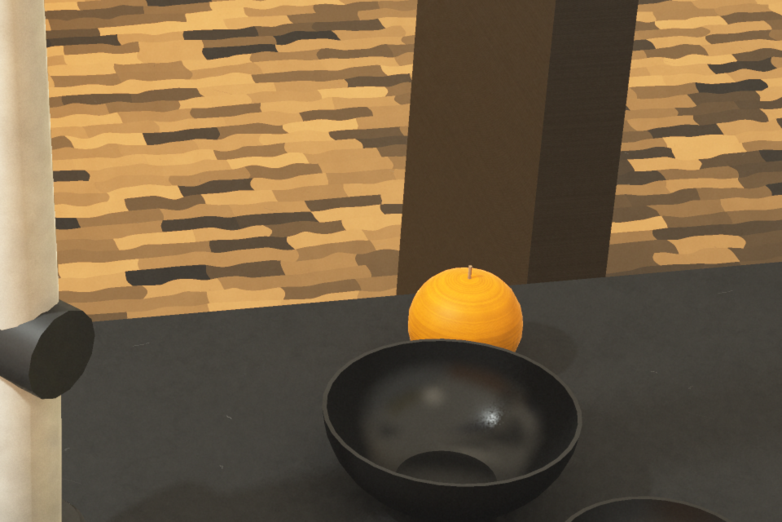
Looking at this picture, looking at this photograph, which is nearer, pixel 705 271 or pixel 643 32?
pixel 705 271

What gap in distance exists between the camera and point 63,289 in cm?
337.6

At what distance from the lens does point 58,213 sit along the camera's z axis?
11.598 feet

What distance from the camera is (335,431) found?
5.835 ft

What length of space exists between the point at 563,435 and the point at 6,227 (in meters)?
0.45

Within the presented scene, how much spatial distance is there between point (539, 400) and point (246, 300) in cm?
154.3

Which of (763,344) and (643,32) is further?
(643,32)

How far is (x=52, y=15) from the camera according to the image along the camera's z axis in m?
4.03

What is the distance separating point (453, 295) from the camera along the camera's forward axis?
191.5 centimetres

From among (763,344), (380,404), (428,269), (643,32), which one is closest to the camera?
(380,404)

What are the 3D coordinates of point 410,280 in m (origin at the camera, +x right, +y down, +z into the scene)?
(0.023, 0.024, 3.256)

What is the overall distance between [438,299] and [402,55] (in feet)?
6.89

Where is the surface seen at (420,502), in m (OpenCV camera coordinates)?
(0.019, 0.157, 1.750)

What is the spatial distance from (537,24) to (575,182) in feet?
0.56

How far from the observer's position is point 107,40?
13.034 ft

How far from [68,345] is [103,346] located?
1.092ft

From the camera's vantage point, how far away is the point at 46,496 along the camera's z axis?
66.42 inches

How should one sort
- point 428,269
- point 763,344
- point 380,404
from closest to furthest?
point 380,404 < point 763,344 < point 428,269

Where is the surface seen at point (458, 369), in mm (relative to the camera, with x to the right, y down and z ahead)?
(47, 76, 1888)

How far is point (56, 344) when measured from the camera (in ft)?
5.32

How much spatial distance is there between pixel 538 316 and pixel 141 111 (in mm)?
1832

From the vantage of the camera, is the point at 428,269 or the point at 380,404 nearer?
the point at 380,404

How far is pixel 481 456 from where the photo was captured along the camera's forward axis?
1865mm
